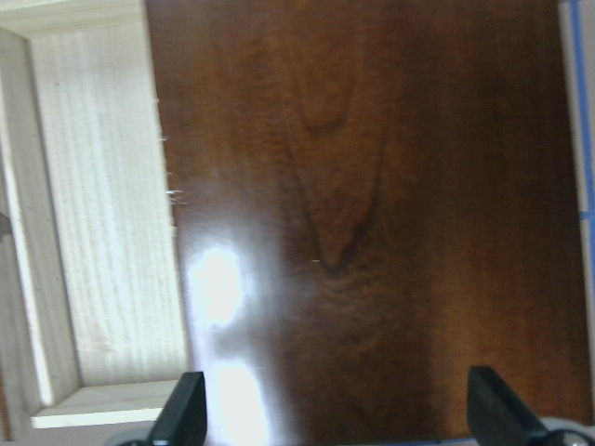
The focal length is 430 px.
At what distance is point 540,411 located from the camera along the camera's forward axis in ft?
0.956

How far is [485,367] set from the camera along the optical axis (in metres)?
0.139

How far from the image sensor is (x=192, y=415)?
0.428 feet

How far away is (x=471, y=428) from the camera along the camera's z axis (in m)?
0.143

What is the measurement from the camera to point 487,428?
0.130 metres

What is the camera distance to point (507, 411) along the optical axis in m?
0.117
